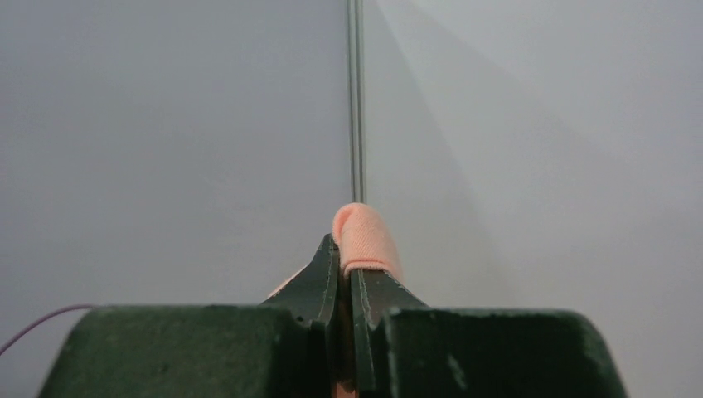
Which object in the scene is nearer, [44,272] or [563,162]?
[563,162]

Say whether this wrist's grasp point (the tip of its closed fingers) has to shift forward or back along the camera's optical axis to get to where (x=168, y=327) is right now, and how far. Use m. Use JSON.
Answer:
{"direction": "back", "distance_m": 0.116}

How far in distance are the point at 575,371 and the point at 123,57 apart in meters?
0.778

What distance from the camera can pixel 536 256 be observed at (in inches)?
21.89

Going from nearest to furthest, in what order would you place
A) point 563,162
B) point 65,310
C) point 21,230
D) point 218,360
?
point 218,360 → point 563,162 → point 21,230 → point 65,310

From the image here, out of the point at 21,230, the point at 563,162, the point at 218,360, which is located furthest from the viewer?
the point at 21,230

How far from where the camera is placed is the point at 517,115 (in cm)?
54.1

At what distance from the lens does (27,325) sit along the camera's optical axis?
66.5 cm

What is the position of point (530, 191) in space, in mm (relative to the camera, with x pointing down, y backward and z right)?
(-13, -547, 277)

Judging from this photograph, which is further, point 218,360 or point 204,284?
point 204,284

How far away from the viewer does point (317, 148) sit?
2.874 feet

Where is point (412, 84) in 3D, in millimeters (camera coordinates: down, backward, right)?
(-235, -720, 126)

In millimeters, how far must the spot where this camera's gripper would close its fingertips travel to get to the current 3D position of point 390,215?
727

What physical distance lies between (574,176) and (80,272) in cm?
86.8

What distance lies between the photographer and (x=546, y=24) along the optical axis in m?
0.480

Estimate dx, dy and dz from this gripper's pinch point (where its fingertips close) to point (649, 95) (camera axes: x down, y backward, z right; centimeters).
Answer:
(-13.5, -25.1, 34.0)

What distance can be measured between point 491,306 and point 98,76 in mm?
809

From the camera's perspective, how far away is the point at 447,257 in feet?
2.397

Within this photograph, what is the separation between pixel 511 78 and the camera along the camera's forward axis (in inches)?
21.14

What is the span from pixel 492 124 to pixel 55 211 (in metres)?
0.777

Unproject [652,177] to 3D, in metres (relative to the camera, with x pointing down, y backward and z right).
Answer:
(-0.027, -0.411, 0.350)

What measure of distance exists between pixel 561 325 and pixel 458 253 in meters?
0.702

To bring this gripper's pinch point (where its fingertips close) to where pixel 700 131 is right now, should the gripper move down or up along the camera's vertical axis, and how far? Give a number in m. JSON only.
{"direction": "up", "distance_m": 0.089}

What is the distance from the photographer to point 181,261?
0.780 m

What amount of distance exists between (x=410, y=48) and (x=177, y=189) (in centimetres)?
55.1

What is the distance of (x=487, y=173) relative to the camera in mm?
607

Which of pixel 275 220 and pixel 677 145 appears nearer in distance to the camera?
pixel 677 145
